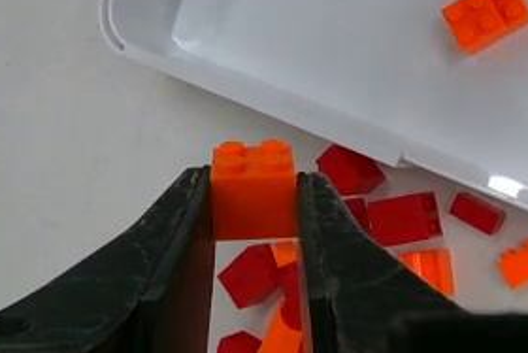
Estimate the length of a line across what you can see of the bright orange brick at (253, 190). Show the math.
True span ≈ 1.8 cm
Edge pixels: (253, 146), (253, 238)
Apparent span = 238 − 146 = 92 px
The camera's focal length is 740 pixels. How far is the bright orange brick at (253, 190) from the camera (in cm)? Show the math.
Depth = focal length × true span / apparent span = 740 × 1.8 / 92 = 14.5 cm
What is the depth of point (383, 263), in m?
0.094
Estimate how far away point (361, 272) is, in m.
0.091
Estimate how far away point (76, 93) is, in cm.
34.6
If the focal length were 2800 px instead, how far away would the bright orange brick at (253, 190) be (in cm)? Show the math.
Depth = focal length × true span / apparent span = 2800 × 1.8 / 92 = 54.8 cm
